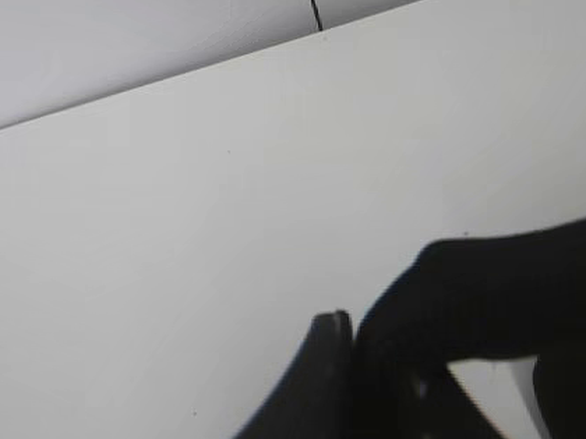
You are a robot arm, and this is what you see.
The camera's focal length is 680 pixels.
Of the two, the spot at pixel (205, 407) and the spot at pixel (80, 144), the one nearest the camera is the spot at pixel (205, 407).
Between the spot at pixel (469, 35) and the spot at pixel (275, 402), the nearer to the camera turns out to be the spot at pixel (275, 402).
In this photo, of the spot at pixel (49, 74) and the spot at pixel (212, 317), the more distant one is the spot at pixel (49, 74).
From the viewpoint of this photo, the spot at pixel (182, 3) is 0.452 m away.
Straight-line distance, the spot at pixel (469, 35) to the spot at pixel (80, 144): 0.252 m.
